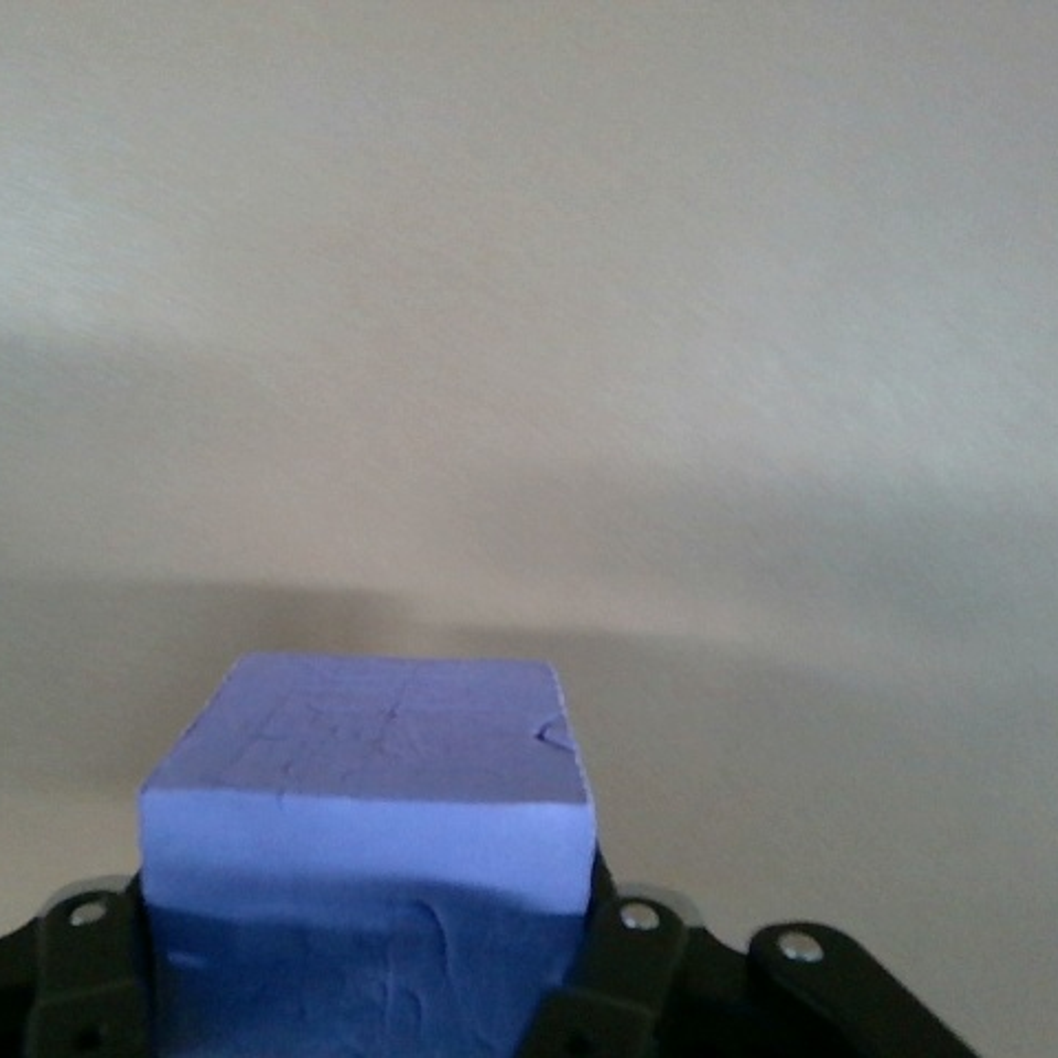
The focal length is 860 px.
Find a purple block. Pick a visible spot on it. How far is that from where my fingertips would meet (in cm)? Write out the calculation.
Where the fingertips would meet: at (387, 861), depth ≈ 16.4 cm
Purple block: at (369, 827), depth ≈ 10.8 cm
Forward = object depth - fingertip depth = 10.8 - 16.4 = -5.6 cm
Right of the fingertips ≈ 0.1 cm
Down from the fingertips ≈ -2.6 cm
Total distance = √(forward² + right² + down²) = √((-5.6)² + 0.1² + (-2.6)²) = 6.2 cm
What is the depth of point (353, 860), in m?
0.11
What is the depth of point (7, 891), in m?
0.25
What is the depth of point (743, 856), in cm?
25.0
